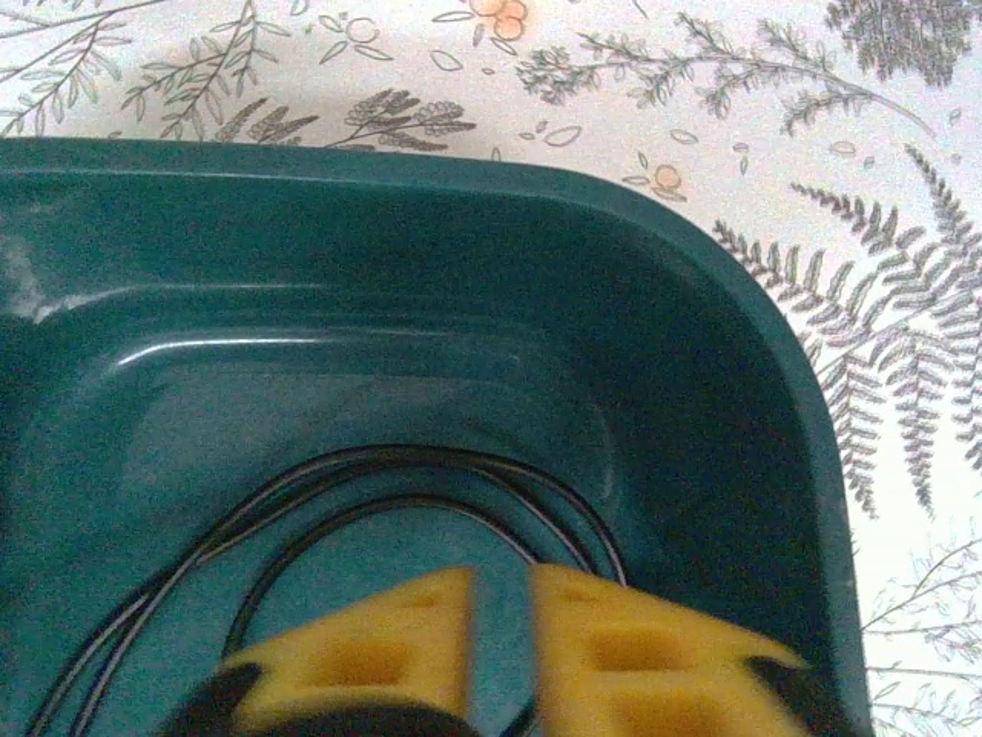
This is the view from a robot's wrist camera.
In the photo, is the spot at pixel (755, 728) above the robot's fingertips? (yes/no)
no

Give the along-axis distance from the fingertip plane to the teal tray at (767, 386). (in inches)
approx. 0.6 inches

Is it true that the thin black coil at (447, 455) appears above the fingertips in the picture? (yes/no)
yes

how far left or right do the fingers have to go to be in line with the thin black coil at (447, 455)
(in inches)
left 0.5 inches

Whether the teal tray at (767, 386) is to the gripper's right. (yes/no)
yes

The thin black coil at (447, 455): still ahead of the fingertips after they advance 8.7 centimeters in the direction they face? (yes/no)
no

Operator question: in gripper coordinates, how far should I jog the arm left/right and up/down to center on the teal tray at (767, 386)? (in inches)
right 1.7 inches; up 1.1 inches

